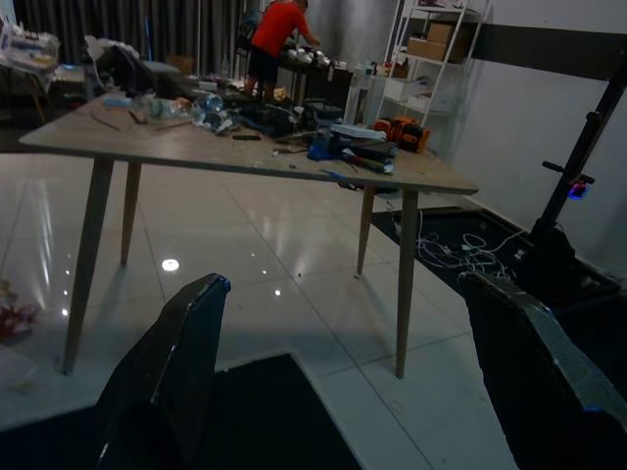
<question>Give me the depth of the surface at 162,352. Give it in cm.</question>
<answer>7.5 centimeters.</answer>
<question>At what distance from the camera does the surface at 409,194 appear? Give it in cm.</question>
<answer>128.6 centimeters.</answer>
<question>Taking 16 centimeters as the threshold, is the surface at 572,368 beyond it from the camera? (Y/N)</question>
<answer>N.</answer>
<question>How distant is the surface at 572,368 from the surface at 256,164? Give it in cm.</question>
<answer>101.4 centimeters.</answer>
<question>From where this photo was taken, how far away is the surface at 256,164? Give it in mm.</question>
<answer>1043 millimeters.</answer>
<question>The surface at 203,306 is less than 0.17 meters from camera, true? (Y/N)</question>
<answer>Y.</answer>
